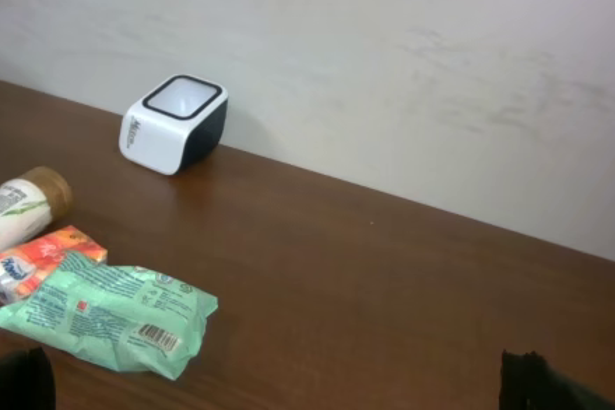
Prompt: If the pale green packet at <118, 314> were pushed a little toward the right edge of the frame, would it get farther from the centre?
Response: No

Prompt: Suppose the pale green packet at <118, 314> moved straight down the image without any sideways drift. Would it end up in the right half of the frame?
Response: No

